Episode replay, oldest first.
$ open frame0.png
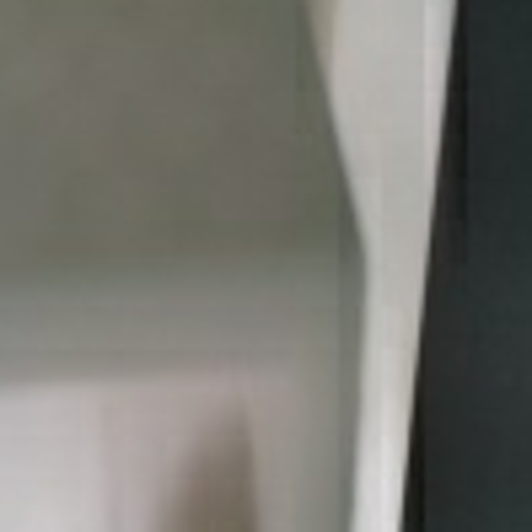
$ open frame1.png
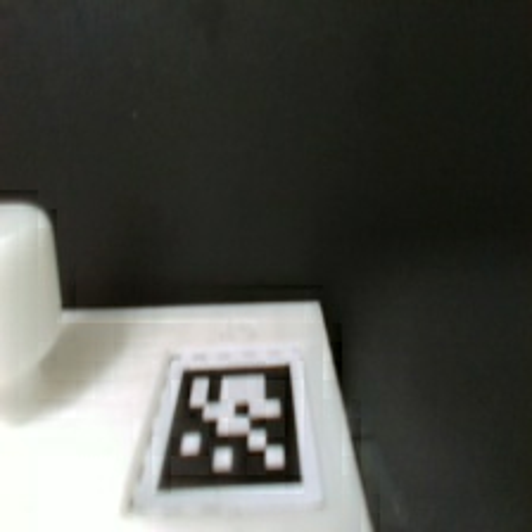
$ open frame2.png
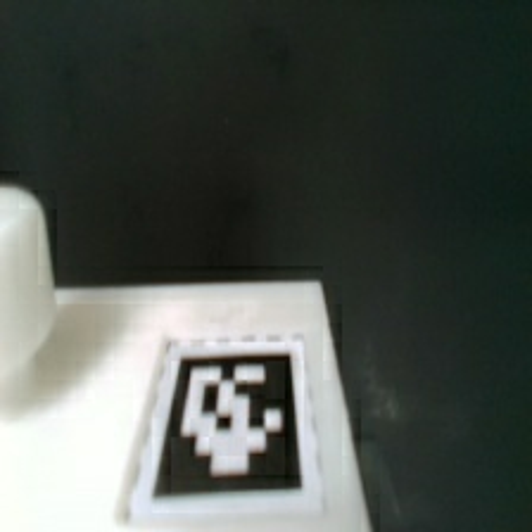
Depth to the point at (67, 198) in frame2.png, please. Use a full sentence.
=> The distance from the camera to the point at (67, 198) in frame2.png is 12.8cm.
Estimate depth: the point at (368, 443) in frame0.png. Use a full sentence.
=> The point at (368, 443) in frame0.png lies at roughly 16.2cm from the camera.
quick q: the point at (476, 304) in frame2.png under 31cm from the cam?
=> yep
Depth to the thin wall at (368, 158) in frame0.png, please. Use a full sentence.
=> In camera coordinates, the thin wall at (368, 158) in frame0.png has a depth of 15.2cm.
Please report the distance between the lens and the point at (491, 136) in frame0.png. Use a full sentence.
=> The depth of the point at (491, 136) in frame0.png is 19.0cm.
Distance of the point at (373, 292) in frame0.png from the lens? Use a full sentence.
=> The distance from the camera to the point at (373, 292) in frame0.png is 16.0cm.
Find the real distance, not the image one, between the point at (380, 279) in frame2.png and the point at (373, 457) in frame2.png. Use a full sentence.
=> From the point at (380, 279) in frame2.png to the point at (373, 457) in frame2.png it is 4.3cm.
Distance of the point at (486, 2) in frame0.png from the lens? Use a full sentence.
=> The distance between the lens and the point at (486, 2) in frame0.png is 18.1cm.
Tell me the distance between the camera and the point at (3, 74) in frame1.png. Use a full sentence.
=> The camera sees the point at (3, 74) in frame1.png at a depth of 11.5cm.
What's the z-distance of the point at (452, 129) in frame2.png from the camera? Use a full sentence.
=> The distance from the camera to the point at (452, 129) in frame2.png is 12.7cm.
